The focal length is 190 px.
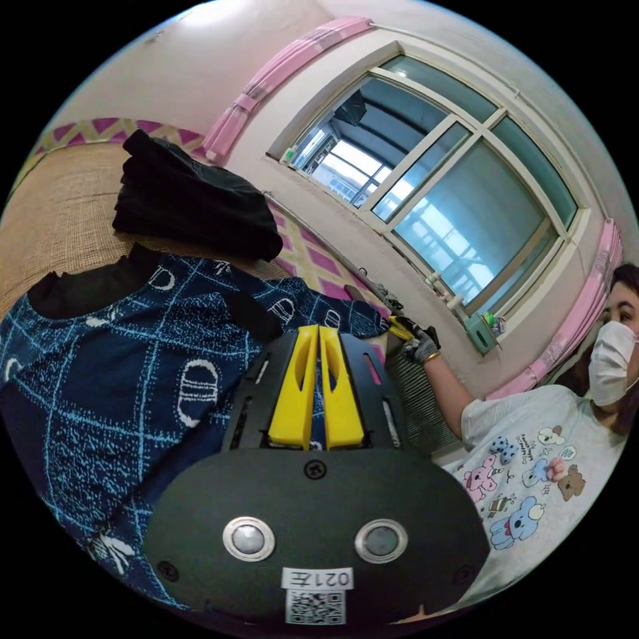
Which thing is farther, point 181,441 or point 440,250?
point 440,250

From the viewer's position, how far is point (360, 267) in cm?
103.5

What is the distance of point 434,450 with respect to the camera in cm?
119.2

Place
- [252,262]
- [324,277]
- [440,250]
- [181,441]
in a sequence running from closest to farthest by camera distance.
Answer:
[181,441] < [252,262] < [324,277] < [440,250]

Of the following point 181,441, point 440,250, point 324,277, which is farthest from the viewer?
point 440,250

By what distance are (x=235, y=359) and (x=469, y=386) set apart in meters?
1.471

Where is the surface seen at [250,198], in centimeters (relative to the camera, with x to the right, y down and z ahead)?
(-15.1, -26.4, 34.3)

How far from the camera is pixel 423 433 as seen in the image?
114.6cm

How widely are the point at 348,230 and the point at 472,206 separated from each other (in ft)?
2.725

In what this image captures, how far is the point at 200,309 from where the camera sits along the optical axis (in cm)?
22.2

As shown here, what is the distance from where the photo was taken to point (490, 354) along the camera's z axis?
0.921m

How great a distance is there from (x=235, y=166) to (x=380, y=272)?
52.16 inches

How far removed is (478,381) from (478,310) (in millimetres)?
504

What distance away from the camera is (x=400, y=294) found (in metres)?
1.011

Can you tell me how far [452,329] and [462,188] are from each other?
904 mm

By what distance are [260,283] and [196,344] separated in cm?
20.6

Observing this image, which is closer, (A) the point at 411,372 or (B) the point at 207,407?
(B) the point at 207,407

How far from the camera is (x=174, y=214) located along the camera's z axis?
24.1 cm

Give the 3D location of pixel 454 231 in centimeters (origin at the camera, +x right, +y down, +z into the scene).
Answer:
(83.6, -55.5, 90.6)

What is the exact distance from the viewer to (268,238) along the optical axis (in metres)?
0.378

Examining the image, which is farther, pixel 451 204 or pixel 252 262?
pixel 451 204

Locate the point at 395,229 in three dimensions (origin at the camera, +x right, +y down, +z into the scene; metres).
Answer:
(0.468, -0.560, 1.028)

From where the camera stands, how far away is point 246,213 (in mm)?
326
